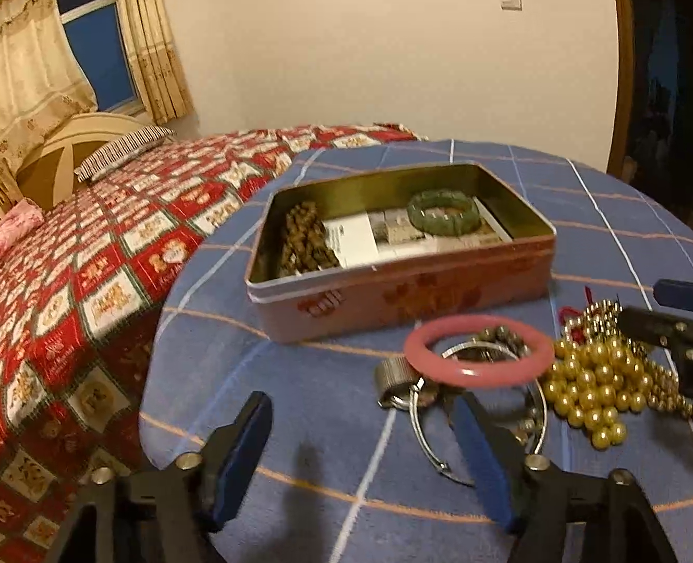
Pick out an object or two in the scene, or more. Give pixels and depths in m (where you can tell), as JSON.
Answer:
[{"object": "pink smooth ring bangle", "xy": [480, 349]}, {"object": "green jade-like bangle", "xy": [442, 209]}, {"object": "thin silver bangle", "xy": [428, 438]}, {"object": "open pink rectangular tin box", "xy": [410, 293], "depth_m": 0.186}, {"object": "brown wooden bead bracelet", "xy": [302, 241]}, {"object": "red patchwork quilt", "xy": [96, 266], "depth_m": 0.362}]

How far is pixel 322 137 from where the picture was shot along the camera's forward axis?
1.931 feet

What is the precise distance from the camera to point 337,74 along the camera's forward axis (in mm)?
1540

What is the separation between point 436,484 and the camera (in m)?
0.114

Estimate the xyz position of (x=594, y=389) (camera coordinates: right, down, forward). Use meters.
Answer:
(0.125, 0.051, 0.119)

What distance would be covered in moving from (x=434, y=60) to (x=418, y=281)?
4.844ft

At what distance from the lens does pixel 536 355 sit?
125mm

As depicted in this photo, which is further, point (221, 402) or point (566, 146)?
point (566, 146)

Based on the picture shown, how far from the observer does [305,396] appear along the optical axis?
16.3 cm

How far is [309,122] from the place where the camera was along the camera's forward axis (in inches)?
74.63

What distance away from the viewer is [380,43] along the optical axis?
50.06 inches

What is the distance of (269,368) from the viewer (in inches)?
7.15

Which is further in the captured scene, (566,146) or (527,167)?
(566,146)

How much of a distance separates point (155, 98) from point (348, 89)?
51.18 inches

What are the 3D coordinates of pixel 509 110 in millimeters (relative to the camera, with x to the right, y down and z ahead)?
(688, -764, 1118)

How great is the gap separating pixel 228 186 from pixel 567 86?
51.25 inches

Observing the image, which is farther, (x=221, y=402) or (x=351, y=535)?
(x=221, y=402)

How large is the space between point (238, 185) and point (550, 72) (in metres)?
1.275
